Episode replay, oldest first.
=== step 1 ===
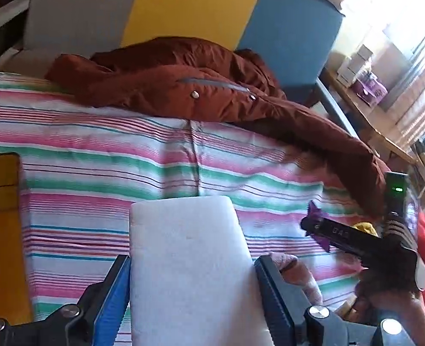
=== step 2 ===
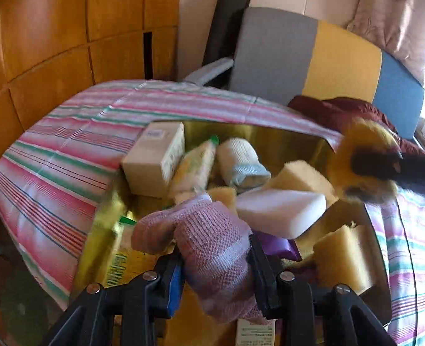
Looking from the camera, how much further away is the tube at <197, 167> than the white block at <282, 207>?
6.3cm
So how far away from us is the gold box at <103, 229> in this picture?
15.4cm
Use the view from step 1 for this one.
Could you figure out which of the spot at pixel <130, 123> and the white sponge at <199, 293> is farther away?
The spot at pixel <130, 123>
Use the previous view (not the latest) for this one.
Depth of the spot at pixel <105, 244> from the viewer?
23.7cm
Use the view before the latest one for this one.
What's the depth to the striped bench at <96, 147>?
31.0cm
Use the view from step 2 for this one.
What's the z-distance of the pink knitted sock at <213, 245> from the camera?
9.2cm
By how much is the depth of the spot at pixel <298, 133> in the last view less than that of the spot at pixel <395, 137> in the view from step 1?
86.0cm
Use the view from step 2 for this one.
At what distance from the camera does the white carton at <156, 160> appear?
19.4cm
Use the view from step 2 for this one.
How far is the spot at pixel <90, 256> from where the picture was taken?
12.7cm
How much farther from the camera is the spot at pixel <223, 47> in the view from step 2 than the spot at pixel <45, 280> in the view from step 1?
71.6cm
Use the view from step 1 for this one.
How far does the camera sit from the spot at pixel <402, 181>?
23.3cm
